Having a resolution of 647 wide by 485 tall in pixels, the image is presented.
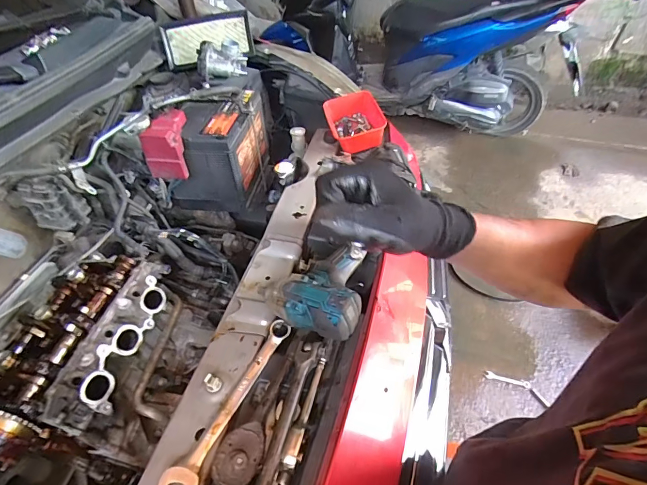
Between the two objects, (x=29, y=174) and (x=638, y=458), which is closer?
(x=638, y=458)

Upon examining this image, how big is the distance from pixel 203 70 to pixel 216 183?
324mm

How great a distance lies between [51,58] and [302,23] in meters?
1.571

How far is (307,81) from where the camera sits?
1.020m

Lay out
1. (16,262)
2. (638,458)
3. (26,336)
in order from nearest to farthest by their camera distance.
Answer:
(638,458) < (26,336) < (16,262)

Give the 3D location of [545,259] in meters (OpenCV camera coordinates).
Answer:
(0.219, 0.017, 0.374)

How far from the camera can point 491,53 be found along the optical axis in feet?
5.752

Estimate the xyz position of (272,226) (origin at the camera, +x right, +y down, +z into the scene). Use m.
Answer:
(-0.090, -0.030, 0.697)

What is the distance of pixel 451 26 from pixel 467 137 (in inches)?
27.07

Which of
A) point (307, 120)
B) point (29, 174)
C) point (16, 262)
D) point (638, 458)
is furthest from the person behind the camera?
point (307, 120)

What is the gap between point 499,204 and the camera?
1917 millimetres

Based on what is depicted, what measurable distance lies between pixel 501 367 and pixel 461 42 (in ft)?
4.594

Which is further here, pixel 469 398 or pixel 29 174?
pixel 469 398

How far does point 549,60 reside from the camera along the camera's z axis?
2.034m

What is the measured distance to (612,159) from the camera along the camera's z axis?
2065 millimetres

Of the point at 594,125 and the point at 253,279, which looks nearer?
the point at 253,279

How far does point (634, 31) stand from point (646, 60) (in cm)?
24.7

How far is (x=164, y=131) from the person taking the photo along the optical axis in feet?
2.532

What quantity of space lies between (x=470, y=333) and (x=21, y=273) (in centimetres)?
135.8

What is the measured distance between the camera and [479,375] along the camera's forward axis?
4.534 ft

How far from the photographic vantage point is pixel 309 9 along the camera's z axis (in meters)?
1.988

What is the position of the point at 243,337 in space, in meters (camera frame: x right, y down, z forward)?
(-0.107, 0.128, 0.535)

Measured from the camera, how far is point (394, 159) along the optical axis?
78.1 centimetres
